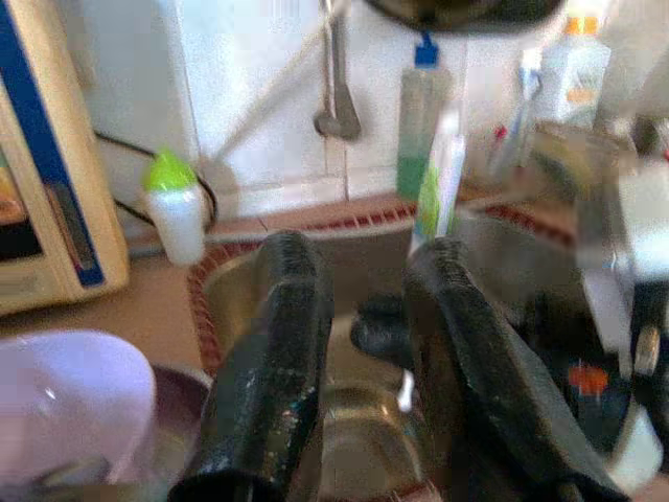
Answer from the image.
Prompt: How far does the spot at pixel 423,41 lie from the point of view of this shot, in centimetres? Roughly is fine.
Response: 53

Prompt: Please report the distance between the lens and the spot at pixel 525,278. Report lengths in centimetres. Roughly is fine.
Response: 54

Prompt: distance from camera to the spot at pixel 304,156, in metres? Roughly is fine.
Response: 0.56

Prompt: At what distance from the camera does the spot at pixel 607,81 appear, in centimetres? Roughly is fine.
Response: 63

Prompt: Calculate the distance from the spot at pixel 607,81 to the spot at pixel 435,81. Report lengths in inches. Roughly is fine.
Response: 12

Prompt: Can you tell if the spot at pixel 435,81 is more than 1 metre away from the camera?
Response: no

